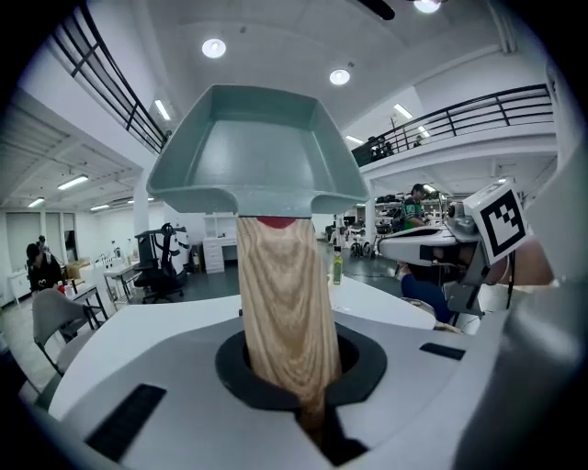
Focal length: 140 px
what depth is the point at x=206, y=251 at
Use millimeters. around 2607 mm
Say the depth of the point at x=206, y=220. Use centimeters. around 291.2 cm
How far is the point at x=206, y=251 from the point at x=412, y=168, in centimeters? around 503.2 cm
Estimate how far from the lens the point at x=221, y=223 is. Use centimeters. around 312.0 cm
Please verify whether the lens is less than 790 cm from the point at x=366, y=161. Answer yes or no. yes
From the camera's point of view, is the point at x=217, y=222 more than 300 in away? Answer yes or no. no
